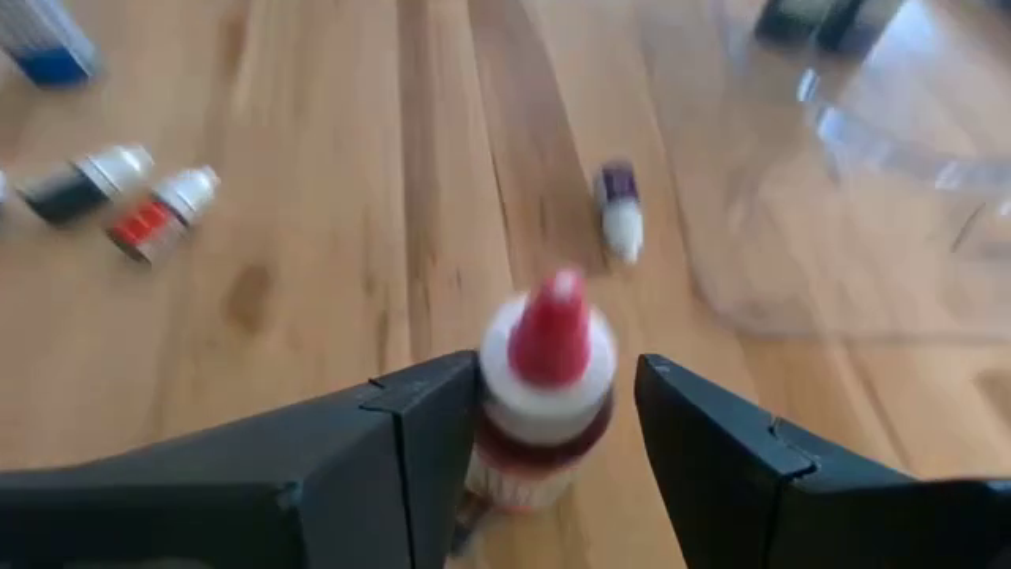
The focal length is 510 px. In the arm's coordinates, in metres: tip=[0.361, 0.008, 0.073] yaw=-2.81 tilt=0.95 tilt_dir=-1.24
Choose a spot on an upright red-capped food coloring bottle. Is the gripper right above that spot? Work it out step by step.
Upright red-capped food coloring bottle: at (545, 372)
Going straight down, the gripper lands at: (564, 373)
Gap right in the picture ~ -0.006 m
Gap up in the picture ~ -0.008 m
Picture right, in the arm's axes = (cos(yaw), sin(yaw)) = (cos(-2.81), sin(-2.81)) = (-0.946, -0.326)
Picture up, in the arm's axes = (-sin(yaw), cos(yaw)) = (0.326, -0.946)
Move = gap right * picture right + gap up * picture up = -0.006 * (-0.946, -0.326) + (-0.008) * (0.326, -0.946) = (0.003, 0.010) m
Target = tip + move = (0.361, 0.008) + (0.003, 0.010) = (0.364, 0.018) m
Distance to move = sqrt(0.003**2 + 0.010**2) = 0.010 m
Lined up (within 0.02 m)? 0.010 < 0.02, so yes
